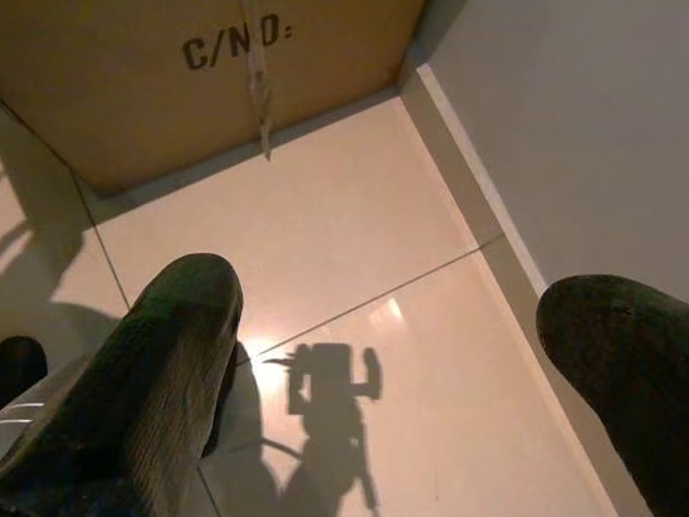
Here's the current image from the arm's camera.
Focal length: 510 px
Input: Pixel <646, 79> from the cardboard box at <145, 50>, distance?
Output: 0.451 m
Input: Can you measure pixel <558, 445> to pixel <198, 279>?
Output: 0.767 m
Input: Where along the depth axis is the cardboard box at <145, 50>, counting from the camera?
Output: 0.483 m
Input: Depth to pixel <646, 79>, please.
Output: 0.430 m
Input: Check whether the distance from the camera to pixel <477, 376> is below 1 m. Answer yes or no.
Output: yes
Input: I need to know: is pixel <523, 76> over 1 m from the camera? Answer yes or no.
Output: no
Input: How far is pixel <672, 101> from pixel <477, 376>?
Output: 0.446 m
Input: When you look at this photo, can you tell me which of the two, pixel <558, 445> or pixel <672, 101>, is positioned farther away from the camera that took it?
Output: pixel <558, 445>
